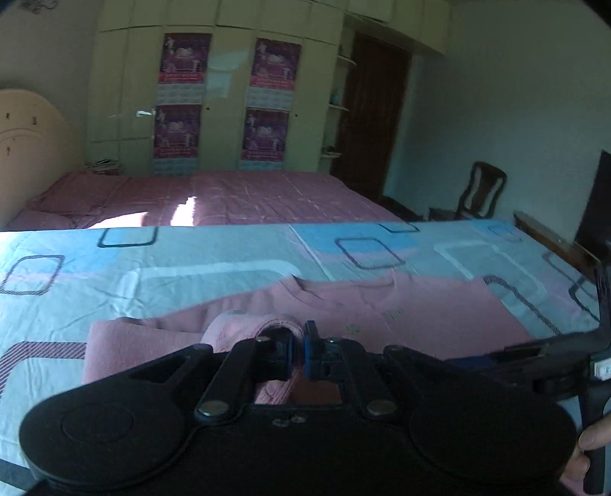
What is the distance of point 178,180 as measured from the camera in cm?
162.7

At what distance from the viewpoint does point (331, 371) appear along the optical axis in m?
0.10

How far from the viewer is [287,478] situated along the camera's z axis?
0.04 meters

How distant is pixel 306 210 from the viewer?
1.28 meters

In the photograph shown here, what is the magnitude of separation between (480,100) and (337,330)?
296.6 centimetres

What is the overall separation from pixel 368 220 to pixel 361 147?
2280mm

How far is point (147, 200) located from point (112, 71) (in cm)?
138.5

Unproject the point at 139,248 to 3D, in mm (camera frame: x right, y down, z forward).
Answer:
(-250, -19, 396)

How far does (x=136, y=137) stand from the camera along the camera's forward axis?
189.8cm

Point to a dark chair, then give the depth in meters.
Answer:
(481,195), 2.201 meters

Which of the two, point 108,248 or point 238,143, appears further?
point 238,143

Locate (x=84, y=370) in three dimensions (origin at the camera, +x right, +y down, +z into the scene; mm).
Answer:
(-197, 101, 191)

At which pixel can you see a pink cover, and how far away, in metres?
[229,195], 1.328 metres

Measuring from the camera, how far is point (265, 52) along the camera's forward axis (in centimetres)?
188.8

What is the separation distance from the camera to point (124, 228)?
0.44 m

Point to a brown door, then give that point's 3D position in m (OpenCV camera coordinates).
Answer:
(374, 118), at (0.896, -1.688, 3.018)

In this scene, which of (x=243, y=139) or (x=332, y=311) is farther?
(x=243, y=139)

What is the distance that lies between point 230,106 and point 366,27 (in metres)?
1.72

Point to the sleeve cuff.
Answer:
[244,328]

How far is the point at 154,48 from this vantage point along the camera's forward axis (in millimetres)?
1545

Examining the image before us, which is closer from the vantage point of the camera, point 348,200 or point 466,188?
point 348,200
